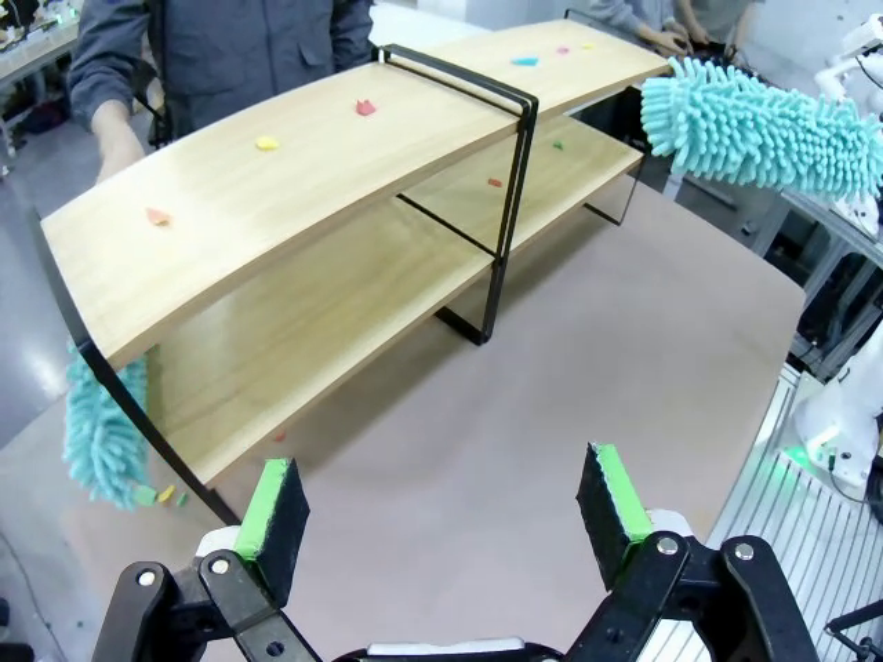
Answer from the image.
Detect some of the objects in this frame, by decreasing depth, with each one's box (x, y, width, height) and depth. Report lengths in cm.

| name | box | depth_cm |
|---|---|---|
| teal microfiber duster | [642, 59, 241, 141] | 36.1 |
| red paper scrap | [146, 207, 25, 19] | 31.9 |

